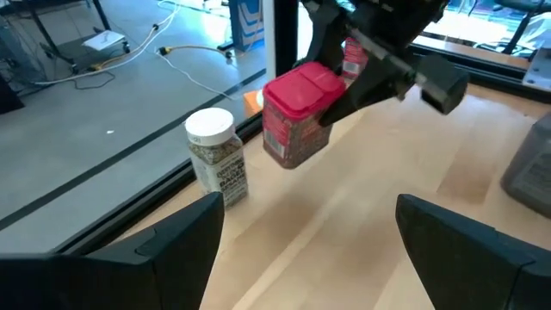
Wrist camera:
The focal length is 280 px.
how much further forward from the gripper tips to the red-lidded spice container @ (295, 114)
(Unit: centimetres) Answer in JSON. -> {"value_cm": 11.9}
